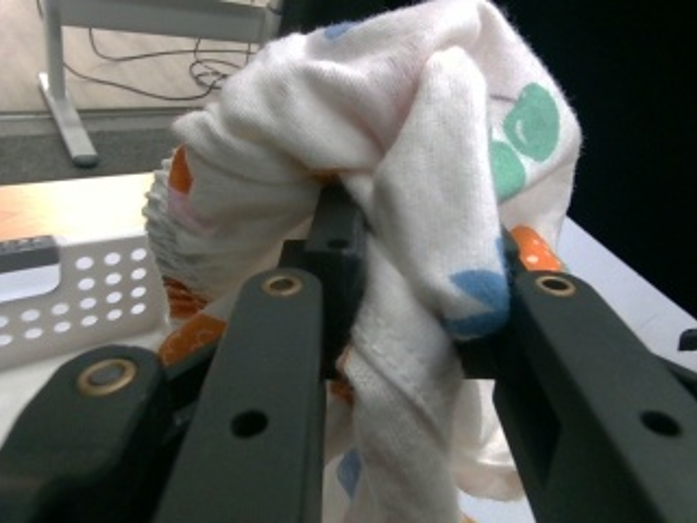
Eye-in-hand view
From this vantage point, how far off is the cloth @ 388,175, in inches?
3.4 in
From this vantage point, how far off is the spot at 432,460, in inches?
3.2 in
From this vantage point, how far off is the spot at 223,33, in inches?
72.4 in
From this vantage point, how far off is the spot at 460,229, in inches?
3.2 in
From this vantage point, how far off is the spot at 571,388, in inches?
2.4 in
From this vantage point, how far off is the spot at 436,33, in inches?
3.6 in
